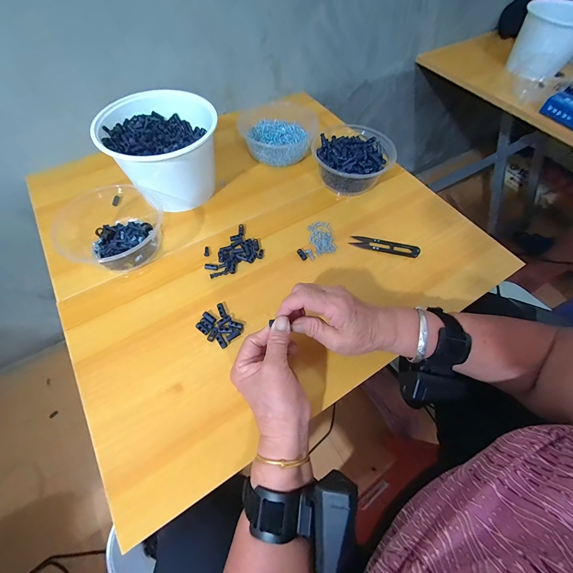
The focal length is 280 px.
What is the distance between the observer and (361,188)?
0.446m

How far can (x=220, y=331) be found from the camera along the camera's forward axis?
1.131ft

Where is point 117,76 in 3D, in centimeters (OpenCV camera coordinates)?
(-29.9, -37.2, 49.6)

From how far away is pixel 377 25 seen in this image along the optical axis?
23.05 inches

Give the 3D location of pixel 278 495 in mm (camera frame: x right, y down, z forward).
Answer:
(-6, 172, 231)

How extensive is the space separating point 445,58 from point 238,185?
1.843ft

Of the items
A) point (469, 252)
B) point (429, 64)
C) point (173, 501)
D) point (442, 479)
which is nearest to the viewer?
point (173, 501)

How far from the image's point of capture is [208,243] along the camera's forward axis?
41.5cm

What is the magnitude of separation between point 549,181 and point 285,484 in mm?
1168

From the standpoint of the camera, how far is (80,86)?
1.594 ft

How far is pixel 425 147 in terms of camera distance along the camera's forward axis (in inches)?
37.13

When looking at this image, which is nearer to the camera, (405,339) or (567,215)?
(405,339)

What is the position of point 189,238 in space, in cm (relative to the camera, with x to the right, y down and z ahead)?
(-14.6, -7.3, 42.4)

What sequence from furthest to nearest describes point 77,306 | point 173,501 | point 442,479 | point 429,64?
1. point 429,64
2. point 77,306
3. point 442,479
4. point 173,501

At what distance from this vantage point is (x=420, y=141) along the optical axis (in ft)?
3.006

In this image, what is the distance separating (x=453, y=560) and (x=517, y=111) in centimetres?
75.2

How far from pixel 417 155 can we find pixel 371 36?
46.1 centimetres

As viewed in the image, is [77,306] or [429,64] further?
[429,64]

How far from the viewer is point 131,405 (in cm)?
30.4

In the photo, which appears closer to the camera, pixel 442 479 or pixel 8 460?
pixel 442 479

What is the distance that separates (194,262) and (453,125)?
0.960 m

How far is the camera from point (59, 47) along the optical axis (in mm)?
446

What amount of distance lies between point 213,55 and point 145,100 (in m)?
0.173
